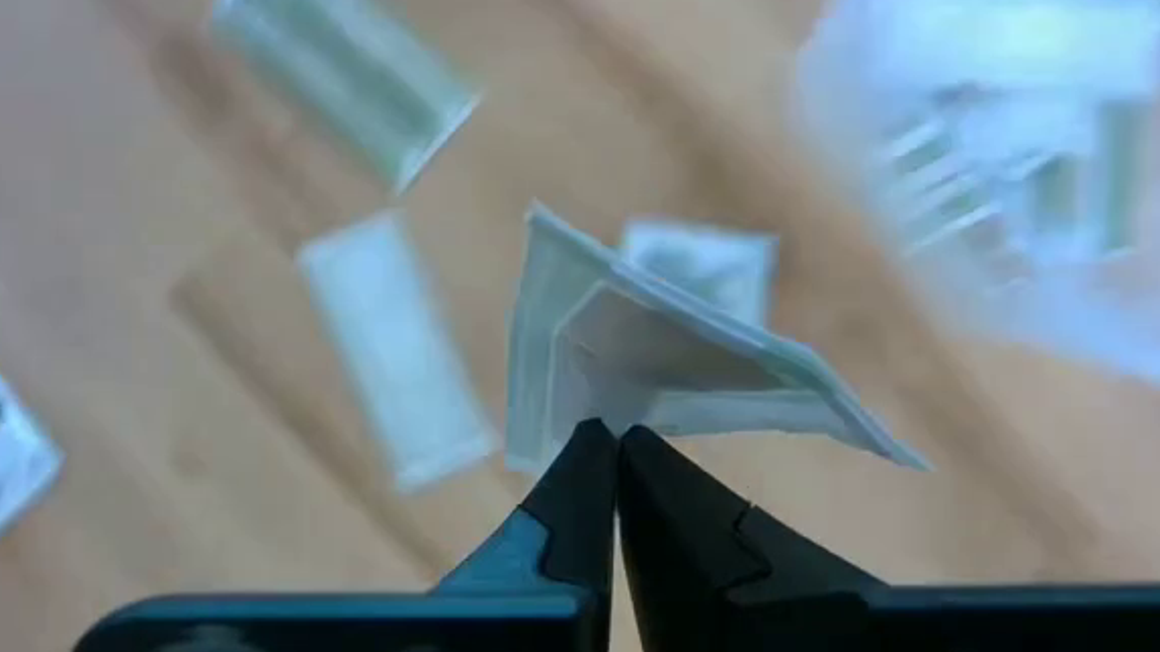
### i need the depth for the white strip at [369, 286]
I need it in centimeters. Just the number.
22.5

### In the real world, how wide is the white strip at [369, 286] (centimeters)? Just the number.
3.6

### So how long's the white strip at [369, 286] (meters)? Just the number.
0.090

